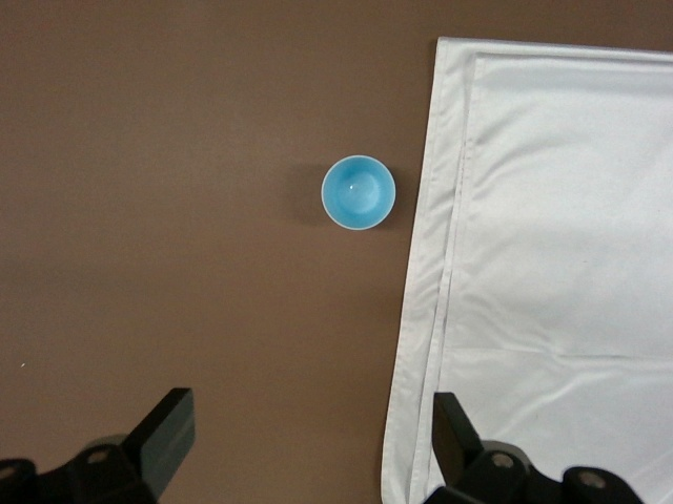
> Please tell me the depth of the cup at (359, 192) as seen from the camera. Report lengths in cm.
Around 50.2 cm.
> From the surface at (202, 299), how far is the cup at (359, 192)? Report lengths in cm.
Straight line: 24.7 cm.
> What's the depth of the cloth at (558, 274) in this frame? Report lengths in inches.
Around 19.9 in.
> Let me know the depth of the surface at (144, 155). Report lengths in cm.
I'd estimate 50.9 cm.
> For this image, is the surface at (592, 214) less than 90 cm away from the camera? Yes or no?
Yes
